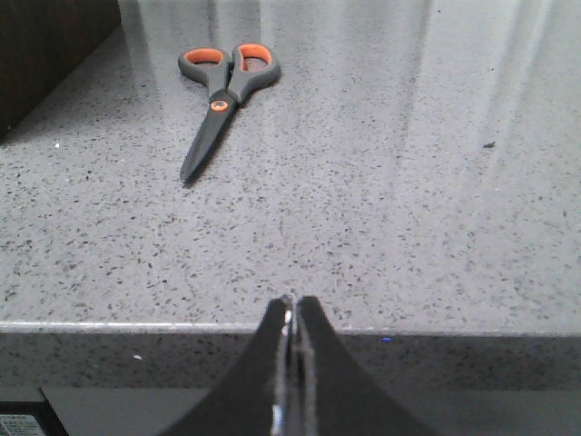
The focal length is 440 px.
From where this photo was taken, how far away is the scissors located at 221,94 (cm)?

Around 30.4 centimeters

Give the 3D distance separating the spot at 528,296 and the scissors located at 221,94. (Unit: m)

Around 0.221 meters

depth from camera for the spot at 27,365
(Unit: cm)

Around 16.7 centimeters

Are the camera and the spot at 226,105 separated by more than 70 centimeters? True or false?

False

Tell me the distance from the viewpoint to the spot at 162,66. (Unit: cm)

Around 36.5 centimeters

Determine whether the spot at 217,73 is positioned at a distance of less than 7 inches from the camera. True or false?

False

